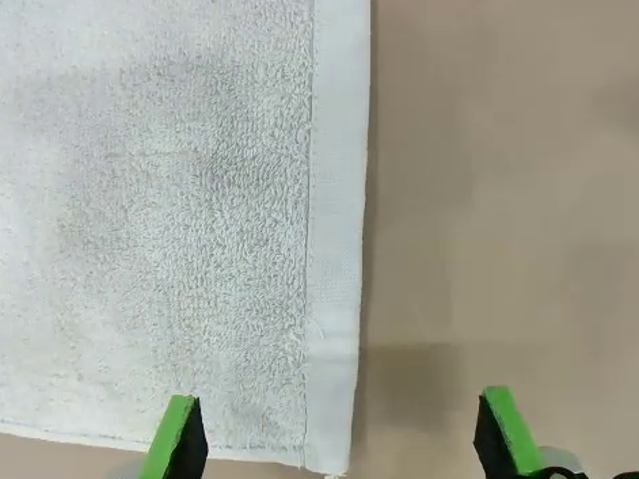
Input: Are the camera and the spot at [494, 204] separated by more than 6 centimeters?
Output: yes
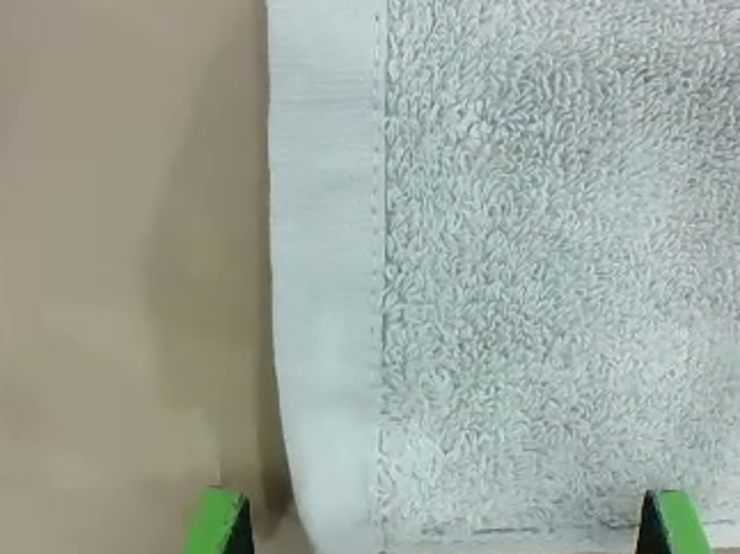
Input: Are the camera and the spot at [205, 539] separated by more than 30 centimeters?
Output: no
